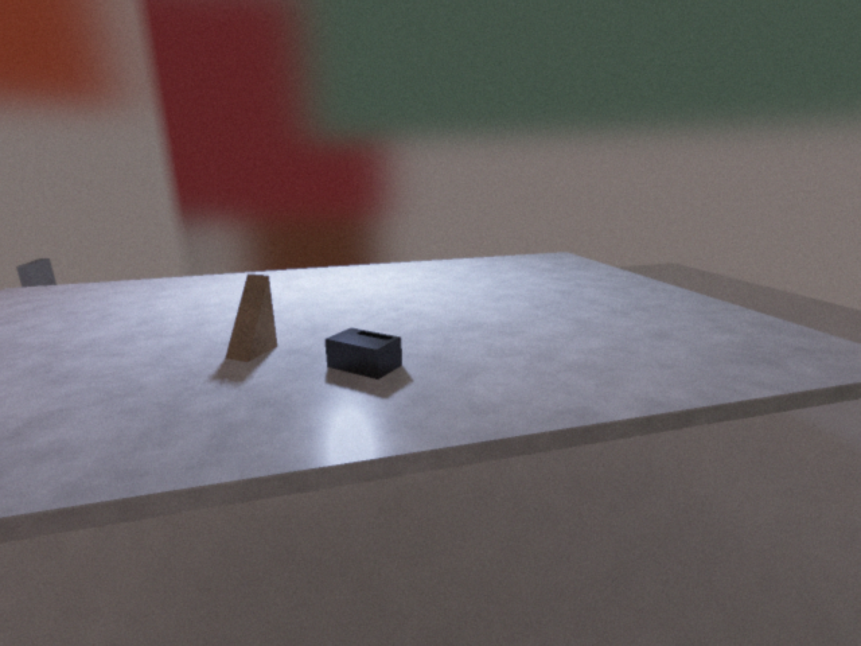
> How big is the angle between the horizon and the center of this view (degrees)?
18
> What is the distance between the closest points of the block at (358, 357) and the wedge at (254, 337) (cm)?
14.6
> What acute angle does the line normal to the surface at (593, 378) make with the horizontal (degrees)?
90
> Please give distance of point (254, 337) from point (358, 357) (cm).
21.6
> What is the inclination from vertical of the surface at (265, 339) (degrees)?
0
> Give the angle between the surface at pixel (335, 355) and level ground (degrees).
90
